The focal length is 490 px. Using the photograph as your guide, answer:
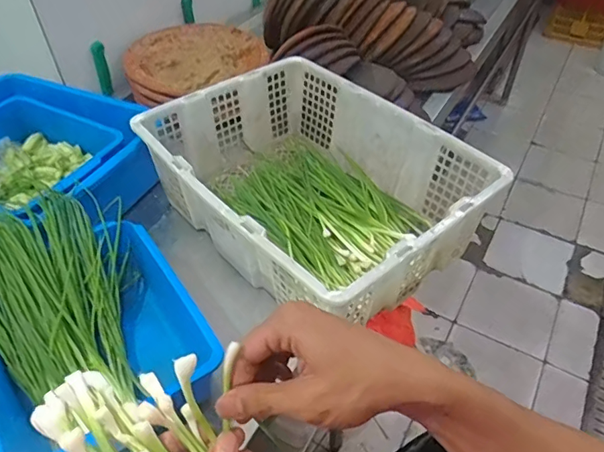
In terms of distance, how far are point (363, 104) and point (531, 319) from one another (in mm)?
1195

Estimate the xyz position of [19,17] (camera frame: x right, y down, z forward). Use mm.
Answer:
(-688, -509, 1189)

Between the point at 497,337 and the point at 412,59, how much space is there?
0.978 meters

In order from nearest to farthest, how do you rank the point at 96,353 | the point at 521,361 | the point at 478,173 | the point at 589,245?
1. the point at 96,353
2. the point at 478,173
3. the point at 521,361
4. the point at 589,245

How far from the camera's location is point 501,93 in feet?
8.747

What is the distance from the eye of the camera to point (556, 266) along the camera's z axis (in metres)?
1.817

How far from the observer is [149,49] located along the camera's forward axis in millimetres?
1139

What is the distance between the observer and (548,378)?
152.7 cm

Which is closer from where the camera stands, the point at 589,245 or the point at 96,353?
the point at 96,353

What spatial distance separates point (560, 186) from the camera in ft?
7.644

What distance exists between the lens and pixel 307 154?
91.5 centimetres

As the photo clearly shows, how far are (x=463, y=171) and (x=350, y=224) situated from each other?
0.187 m

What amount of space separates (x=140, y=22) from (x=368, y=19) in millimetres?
565

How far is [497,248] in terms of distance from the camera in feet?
6.206

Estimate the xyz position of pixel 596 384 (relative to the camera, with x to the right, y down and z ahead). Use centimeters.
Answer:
(91.4, 49.1, 151.9)

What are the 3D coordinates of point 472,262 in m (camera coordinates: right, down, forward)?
(0.648, 0.138, 1.862)

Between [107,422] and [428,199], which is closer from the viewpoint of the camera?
[107,422]

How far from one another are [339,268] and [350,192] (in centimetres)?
16.8

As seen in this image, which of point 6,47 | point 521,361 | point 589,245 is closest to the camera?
point 6,47

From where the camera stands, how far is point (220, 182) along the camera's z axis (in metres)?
0.892

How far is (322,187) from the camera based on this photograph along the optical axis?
0.812m

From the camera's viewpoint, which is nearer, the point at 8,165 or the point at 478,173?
the point at 478,173

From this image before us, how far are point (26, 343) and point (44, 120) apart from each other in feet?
1.703
